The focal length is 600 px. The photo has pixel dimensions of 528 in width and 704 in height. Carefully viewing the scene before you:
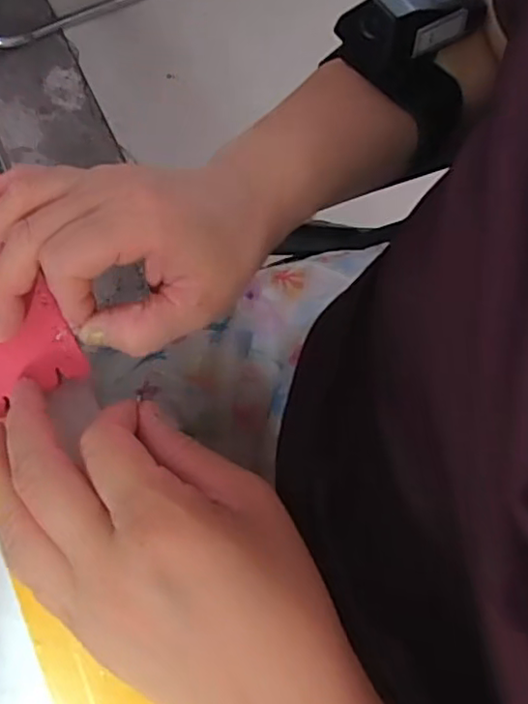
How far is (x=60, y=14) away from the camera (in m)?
1.025

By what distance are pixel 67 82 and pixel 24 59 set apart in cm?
9.9

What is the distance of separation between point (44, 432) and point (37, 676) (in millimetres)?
92

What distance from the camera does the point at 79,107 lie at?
39.12 inches

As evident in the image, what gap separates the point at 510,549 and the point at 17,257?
0.175m

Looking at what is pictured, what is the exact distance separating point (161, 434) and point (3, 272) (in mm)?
85

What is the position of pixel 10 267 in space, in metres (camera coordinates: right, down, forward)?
(-0.097, -0.032, 0.216)

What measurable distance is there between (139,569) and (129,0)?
1107 mm

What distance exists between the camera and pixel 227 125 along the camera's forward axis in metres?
1.023

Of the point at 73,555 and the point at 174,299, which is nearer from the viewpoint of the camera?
the point at 73,555

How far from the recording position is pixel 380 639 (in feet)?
1.050

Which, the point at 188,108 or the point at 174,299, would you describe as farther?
the point at 188,108

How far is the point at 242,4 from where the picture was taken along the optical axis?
1.034 metres

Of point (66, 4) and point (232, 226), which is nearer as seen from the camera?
point (232, 226)

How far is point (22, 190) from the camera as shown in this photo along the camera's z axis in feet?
0.719

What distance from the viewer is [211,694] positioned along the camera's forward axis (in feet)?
0.664

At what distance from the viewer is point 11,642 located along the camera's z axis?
237 mm

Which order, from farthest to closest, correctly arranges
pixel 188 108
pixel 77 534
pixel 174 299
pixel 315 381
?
pixel 188 108
pixel 315 381
pixel 174 299
pixel 77 534

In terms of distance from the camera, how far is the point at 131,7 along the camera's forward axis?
39.56 inches

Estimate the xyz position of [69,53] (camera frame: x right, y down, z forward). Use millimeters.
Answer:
(-363, -561, 1006)

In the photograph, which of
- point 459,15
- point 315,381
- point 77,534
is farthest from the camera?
point 315,381

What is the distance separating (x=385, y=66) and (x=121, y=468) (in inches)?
8.35

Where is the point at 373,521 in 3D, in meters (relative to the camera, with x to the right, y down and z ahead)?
(0.045, 0.071, 0.316)
